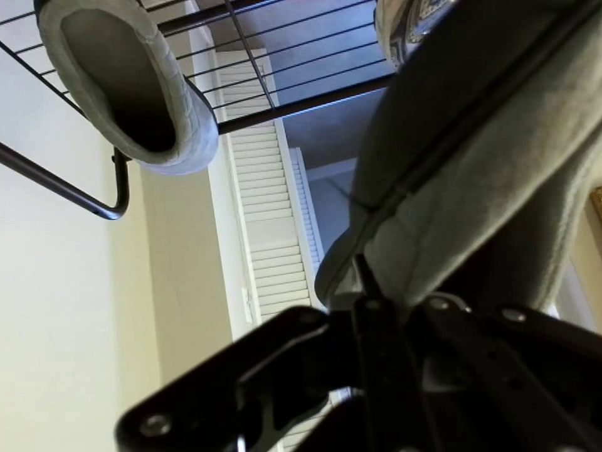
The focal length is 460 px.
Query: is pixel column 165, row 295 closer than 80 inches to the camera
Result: Yes
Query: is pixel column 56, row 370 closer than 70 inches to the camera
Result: Yes
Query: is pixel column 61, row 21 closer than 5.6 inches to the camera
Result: No
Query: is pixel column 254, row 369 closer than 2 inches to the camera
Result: No
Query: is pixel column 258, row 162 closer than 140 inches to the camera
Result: Yes
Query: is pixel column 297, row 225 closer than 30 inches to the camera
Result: No
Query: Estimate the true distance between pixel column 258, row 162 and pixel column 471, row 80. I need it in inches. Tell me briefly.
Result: Pixel column 258, row 162 and pixel column 471, row 80 sit about 67 inches from each other.
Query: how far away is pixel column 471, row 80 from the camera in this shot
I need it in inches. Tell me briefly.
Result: The distance between the lens and pixel column 471, row 80 is 5 inches.
